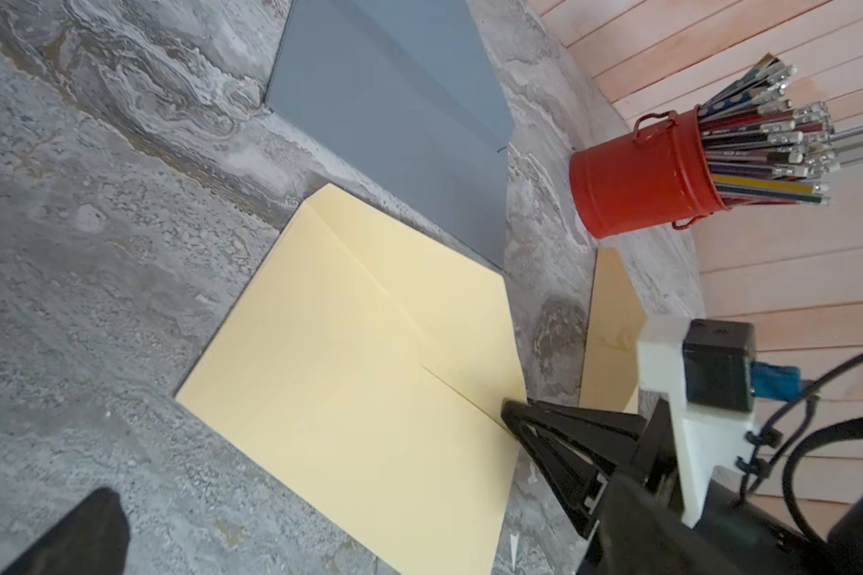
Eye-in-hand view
How far forward is the narrow yellow envelope located at [356, 376], measured from the fingertips along where the gripper points? A rough figure will do.

The narrow yellow envelope located at [356, 376]: 5in.

